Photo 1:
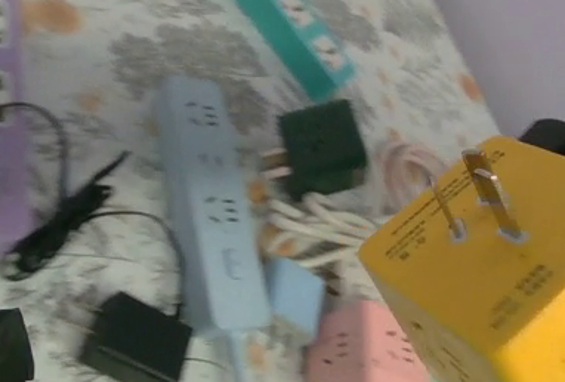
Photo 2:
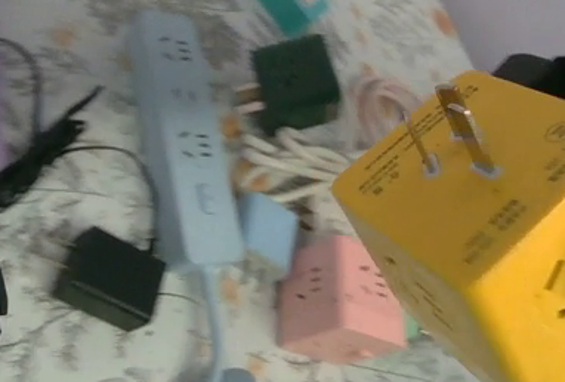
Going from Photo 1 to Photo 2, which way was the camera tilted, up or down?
down
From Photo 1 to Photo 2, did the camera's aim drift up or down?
down
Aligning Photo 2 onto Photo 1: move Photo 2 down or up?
down
